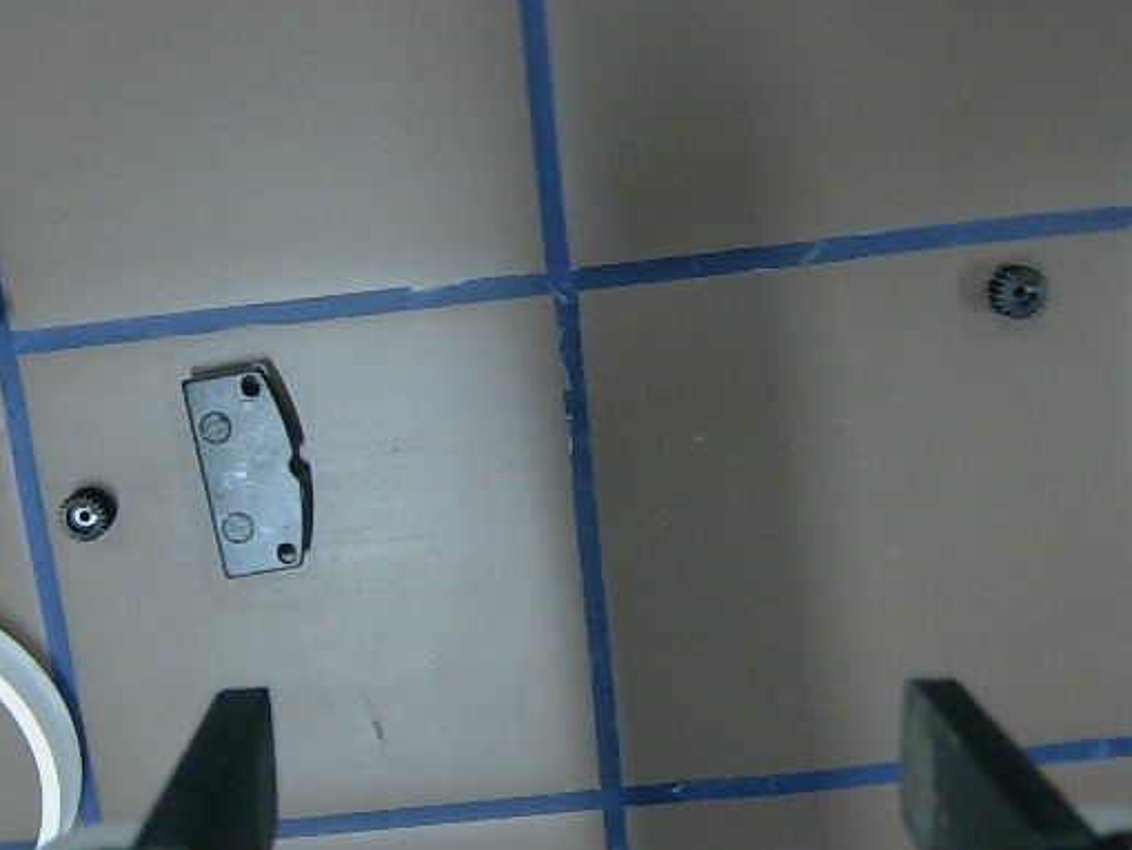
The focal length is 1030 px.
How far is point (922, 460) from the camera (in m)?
0.442
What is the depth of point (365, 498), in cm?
44.9
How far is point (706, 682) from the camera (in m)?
0.461
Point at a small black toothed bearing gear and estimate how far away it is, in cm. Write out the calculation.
Location: (87, 513)
Opposite edges: (61, 513), (116, 513)
Apparent size = 116 - 61 = 55 px
Physical size ≈ 2.3 cm
Depth = focal length * physical size / apparent size = 1030 * 2.3 / 55 = 43.1 cm
